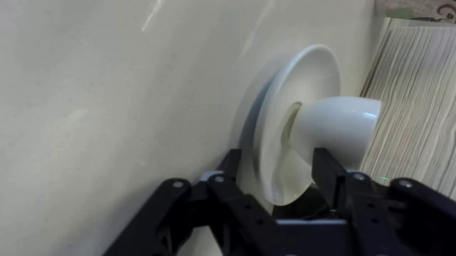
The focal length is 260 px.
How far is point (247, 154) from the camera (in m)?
0.180
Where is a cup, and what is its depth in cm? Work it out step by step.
Position in the image: (336, 124)
Endpoints: (292, 127), (372, 134)
Size in the image = √((372 - 292)² + (134 - 127)²) = 80 px
Physical size ≈ 5.4 cm
Depth = focal length · physical size / size in the image = 260 · 5.4 / 80 = 17.6 cm
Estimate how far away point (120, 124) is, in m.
0.104
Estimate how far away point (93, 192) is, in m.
0.103
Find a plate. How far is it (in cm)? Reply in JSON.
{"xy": [275, 153], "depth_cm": 20.0}
